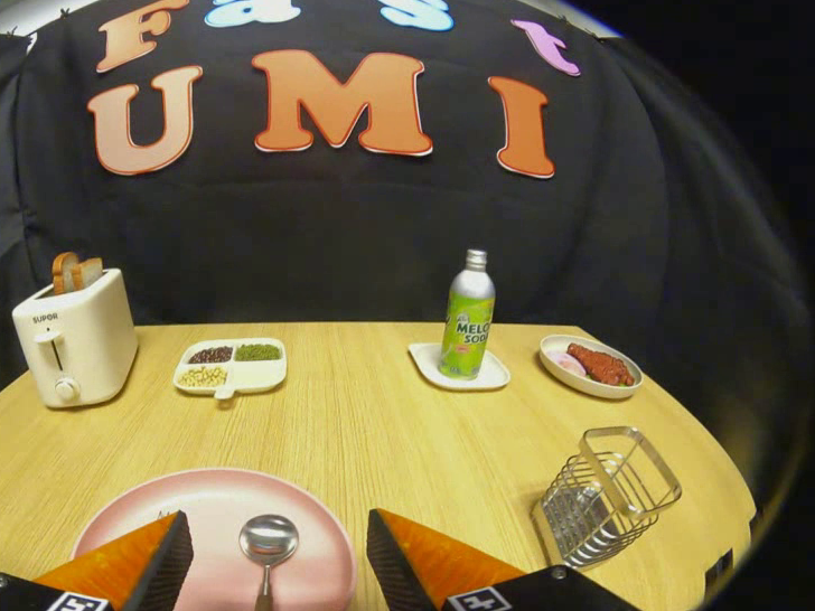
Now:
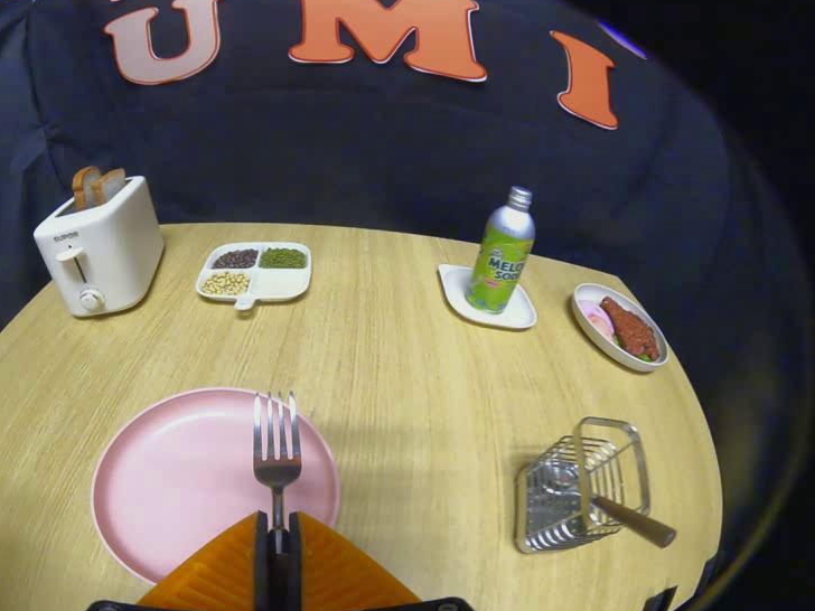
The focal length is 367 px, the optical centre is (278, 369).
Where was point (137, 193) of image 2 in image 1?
[114, 283]
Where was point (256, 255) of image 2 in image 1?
[231, 351]
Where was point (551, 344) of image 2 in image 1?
[529, 396]
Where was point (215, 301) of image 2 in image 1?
[193, 394]
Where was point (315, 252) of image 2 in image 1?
[288, 346]
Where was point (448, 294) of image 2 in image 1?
[422, 369]
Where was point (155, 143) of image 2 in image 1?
[127, 241]
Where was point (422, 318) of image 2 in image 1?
[401, 394]
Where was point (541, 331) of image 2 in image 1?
[517, 387]
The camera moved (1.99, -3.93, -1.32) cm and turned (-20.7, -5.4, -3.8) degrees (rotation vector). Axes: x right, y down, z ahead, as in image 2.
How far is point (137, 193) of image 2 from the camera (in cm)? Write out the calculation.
In image 1: (114, 283)
Lens distortion: too large to triangulate
Estimated depth ≈ 44.5 cm
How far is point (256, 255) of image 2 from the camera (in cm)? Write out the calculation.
In image 1: (231, 351)
Lens distortion: too large to triangulate
Estimated depth ≈ 54.5 cm
